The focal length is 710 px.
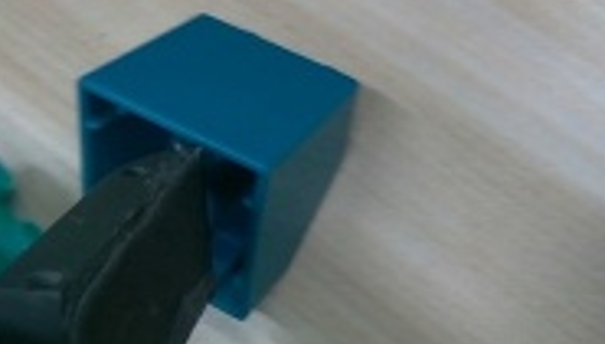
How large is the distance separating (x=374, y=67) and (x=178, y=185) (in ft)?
0.185

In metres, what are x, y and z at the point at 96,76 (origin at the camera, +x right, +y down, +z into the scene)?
(-0.026, -0.012, 0.097)

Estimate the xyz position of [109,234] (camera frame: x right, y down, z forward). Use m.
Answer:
(-0.018, 0.006, 0.074)

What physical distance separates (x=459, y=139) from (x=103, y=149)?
0.191 feet

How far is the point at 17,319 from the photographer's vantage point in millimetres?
66

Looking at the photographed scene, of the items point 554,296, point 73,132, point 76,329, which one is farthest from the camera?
point 73,132

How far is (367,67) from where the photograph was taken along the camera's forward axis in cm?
12.9

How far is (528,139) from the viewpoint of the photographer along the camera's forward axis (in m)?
0.119

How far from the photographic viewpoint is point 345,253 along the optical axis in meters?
0.122

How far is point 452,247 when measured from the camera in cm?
11.8

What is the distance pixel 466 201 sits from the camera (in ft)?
0.391

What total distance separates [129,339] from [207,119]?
3.0cm

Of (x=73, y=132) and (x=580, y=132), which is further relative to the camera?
(x=73, y=132)

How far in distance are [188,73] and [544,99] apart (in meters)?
0.061

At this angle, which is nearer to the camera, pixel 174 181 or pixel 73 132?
pixel 174 181

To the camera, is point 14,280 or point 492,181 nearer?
point 14,280

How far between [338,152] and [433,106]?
19mm

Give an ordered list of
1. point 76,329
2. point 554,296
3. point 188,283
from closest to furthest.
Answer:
point 76,329
point 188,283
point 554,296

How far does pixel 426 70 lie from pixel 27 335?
8.2cm

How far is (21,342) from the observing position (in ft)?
0.218

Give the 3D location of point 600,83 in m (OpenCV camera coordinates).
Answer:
(0.052, -0.015, 0.118)

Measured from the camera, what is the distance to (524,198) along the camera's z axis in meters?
0.117

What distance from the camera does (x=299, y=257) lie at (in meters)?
0.124
